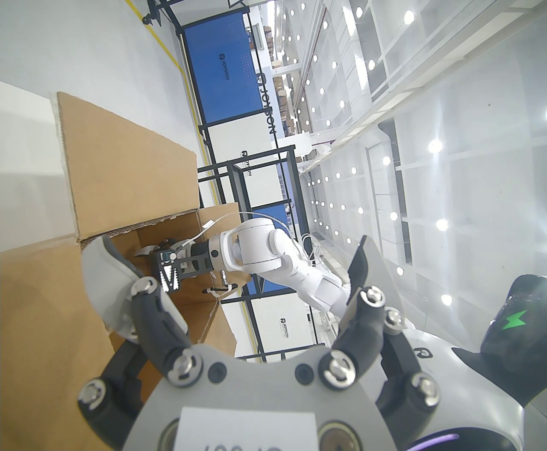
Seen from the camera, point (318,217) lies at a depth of 699 centimeters.
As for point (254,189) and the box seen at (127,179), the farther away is point (254,189).
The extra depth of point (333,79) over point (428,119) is 147 centimeters.
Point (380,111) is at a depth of 401 centimeters.
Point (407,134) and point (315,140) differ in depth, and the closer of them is point (407,134).
